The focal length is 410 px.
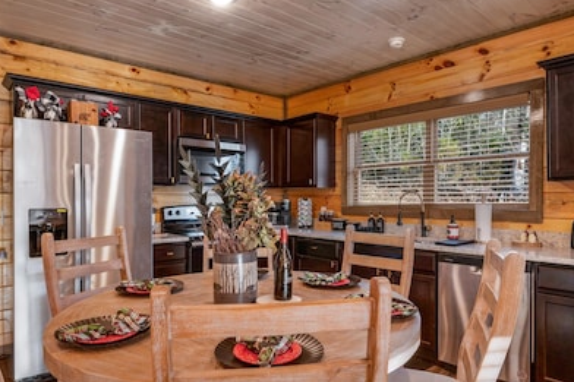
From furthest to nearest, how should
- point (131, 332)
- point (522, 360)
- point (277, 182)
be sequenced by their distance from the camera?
point (277, 182) > point (522, 360) > point (131, 332)

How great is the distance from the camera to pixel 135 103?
381 centimetres

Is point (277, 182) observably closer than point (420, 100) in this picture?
No

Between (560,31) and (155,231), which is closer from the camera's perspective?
(560,31)

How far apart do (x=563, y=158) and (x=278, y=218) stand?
10.1ft

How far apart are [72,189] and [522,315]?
318cm

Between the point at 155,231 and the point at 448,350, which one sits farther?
the point at 155,231

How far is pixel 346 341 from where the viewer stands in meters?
1.23

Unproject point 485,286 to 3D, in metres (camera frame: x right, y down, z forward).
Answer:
(0.76, 0.37, 1.55)

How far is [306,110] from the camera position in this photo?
16.8ft

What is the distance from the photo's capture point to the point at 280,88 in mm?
5055

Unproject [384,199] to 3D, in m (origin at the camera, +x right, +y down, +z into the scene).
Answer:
(1.01, 0.10, 4.27)

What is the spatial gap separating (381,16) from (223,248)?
2378mm

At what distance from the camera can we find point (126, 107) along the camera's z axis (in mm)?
3763

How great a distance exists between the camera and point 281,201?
5106mm

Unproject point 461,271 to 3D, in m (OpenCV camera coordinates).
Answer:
(1.24, 0.58, 2.89)

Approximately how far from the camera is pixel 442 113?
3763 millimetres

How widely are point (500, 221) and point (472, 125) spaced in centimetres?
87

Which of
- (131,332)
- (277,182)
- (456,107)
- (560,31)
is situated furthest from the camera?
(277,182)

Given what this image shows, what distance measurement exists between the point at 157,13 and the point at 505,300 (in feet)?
9.65

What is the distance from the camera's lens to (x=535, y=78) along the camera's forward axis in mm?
3168

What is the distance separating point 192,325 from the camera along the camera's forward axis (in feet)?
2.43

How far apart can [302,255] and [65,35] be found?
2.84m
